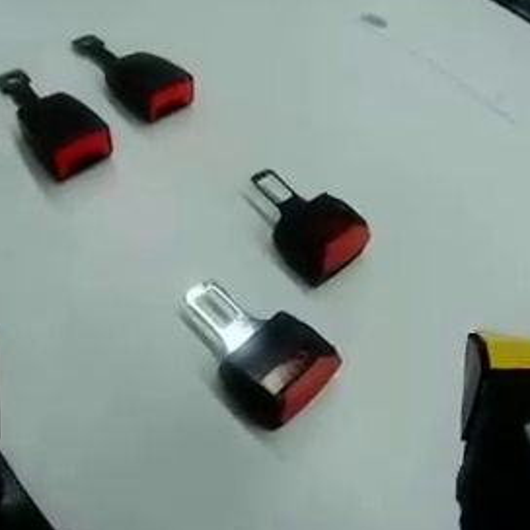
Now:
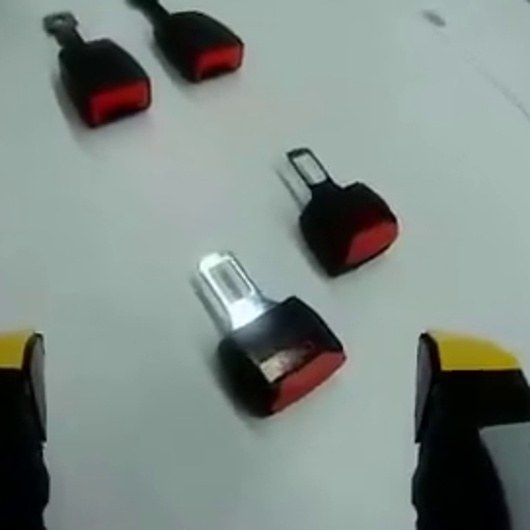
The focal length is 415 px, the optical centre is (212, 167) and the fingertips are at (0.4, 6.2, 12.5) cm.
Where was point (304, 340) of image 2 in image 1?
[298, 350]
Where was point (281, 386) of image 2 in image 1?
[285, 398]
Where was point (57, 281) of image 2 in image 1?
[50, 333]
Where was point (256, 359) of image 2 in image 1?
[256, 376]
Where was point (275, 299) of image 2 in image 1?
[263, 317]
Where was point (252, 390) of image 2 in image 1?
[258, 405]
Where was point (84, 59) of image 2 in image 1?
[42, 114]
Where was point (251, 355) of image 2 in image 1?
[250, 373]
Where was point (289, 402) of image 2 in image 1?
[295, 411]
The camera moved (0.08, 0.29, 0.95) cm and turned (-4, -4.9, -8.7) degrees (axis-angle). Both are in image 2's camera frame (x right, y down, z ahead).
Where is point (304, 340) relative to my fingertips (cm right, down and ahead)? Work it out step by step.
In image 1: (298, 350)
Lens distortion: too large to triangulate
Depth by eye ≈ 18.7 cm
Right of the camera ≈ 4.5 cm
Down from the camera ≈ 8.4 cm
From the fingertips = (right, down, depth) - fingertips = (4.5, 8.4, 18.7) - (0.4, 6.2, 12.5) = (4.1, 2.2, 6.2) cm
Would the fingertips close on that exact spot? no
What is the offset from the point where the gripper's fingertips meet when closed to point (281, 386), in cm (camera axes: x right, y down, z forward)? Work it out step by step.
In image 1: (285, 398)
Lens distortion: too large to triangulate
Depth by eye ≈ 17.4 cm
Right of the camera ≈ 3.2 cm
Down from the camera ≈ 10.3 cm
From the fingertips = (right, down, depth) - fingertips = (3.2, 10.3, 17.4) - (0.4, 6.2, 12.5) = (2.8, 4.1, 4.9) cm
Would the fingertips close on that exact spot? no
